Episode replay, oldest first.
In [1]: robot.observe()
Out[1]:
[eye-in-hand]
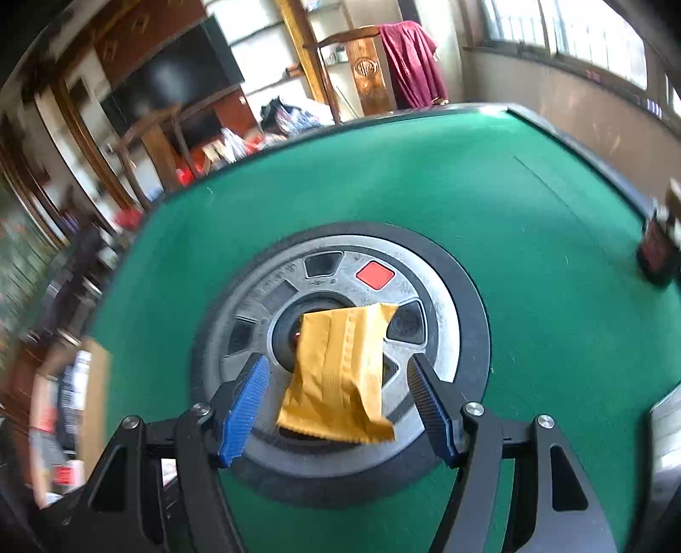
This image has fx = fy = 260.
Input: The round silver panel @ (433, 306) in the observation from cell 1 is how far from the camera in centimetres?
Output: 17.0
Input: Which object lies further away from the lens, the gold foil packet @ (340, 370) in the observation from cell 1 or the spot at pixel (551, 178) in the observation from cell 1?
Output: spot at pixel (551, 178) in the observation from cell 1
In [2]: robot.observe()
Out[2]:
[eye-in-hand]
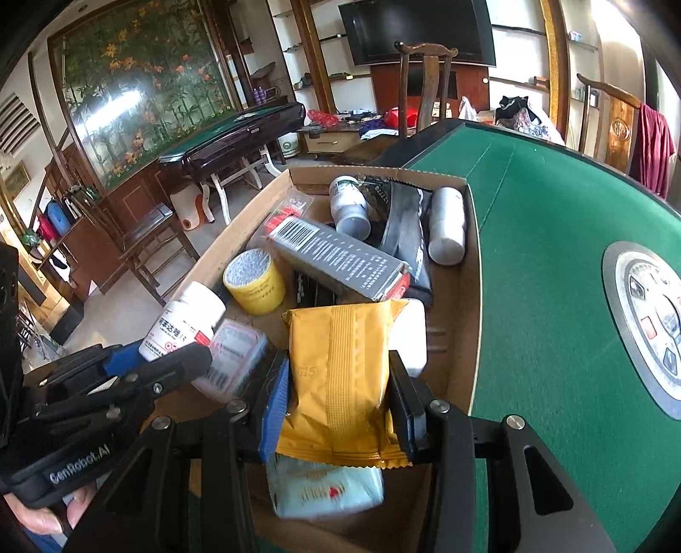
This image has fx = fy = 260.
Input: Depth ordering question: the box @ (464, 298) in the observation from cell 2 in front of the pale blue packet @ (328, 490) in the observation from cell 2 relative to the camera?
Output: no
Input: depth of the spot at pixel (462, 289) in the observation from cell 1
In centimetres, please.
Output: 17.2
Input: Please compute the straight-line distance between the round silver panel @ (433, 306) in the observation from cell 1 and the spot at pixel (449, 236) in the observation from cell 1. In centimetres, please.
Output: 7.3
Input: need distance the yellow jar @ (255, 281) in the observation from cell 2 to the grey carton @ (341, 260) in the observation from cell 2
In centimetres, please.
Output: 6.1
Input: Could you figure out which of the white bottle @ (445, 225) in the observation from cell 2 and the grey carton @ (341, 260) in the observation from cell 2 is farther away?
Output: white bottle
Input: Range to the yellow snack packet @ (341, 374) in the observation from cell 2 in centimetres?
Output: 10.2
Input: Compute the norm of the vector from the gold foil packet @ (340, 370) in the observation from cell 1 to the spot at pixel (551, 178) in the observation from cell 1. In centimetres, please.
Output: 32.3
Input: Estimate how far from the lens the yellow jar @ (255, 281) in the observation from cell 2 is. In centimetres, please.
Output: 17.1
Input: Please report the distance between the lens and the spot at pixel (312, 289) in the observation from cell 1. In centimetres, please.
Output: 20.9
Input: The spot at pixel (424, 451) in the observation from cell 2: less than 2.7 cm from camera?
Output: no
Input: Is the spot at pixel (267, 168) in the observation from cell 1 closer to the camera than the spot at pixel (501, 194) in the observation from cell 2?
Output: no
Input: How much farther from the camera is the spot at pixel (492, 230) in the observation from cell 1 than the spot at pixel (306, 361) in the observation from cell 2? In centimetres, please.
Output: 8.9
